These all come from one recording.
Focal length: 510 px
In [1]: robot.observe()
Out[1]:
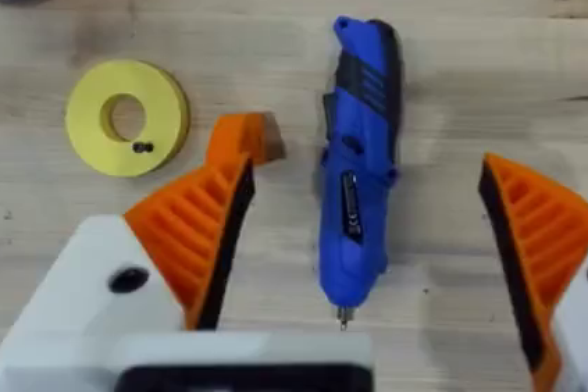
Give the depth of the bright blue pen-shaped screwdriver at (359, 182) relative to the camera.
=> Around 0.346 meters.
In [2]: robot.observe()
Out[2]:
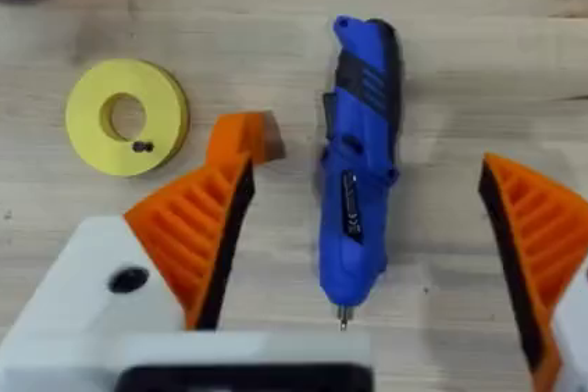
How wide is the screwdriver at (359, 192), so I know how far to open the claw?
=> Around 0.054 meters.
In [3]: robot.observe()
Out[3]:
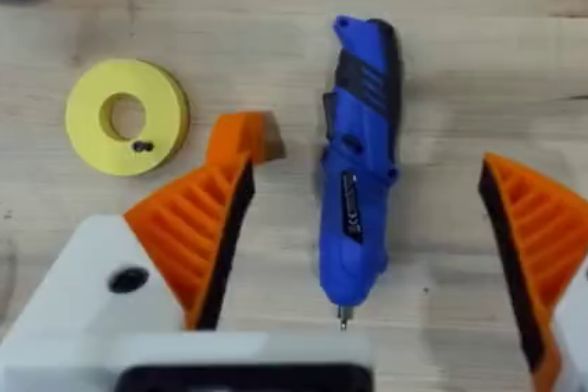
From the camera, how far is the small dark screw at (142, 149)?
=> Around 0.369 meters.
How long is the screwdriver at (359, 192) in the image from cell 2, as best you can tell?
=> Around 0.217 meters.
